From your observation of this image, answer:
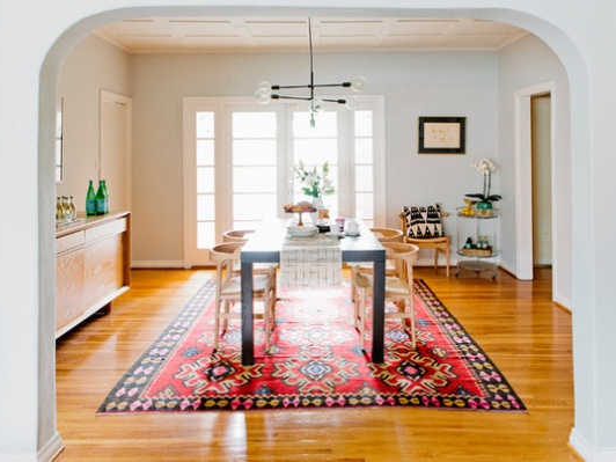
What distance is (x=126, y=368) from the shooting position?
3.21m

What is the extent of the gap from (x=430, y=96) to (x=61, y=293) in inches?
198

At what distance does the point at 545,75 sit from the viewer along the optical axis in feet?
16.6

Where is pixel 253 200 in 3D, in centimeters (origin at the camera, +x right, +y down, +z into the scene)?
(-75, -41, 663)

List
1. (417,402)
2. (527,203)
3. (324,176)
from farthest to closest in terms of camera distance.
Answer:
(527,203) → (324,176) → (417,402)

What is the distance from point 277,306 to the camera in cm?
467

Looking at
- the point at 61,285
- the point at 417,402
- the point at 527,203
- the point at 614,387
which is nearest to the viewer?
the point at 614,387

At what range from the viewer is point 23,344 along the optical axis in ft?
6.90

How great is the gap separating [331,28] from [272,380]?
161 inches

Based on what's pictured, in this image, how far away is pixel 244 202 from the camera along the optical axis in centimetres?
662

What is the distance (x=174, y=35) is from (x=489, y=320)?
4626mm

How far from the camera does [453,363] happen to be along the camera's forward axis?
10.7 ft

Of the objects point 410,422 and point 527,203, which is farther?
point 527,203

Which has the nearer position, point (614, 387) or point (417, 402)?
point (614, 387)

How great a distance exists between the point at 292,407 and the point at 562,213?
3.52 m

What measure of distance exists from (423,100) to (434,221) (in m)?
1.62

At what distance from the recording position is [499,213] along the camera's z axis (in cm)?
636

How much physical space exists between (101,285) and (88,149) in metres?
1.85

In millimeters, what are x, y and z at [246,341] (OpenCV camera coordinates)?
(-408, 725, 3225)

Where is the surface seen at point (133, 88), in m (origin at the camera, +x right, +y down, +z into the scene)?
(-2.32, -1.89, 6.49)

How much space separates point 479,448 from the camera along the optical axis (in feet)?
7.41

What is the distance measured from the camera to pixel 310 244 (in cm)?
332

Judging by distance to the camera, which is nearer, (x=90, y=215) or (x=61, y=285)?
(x=61, y=285)
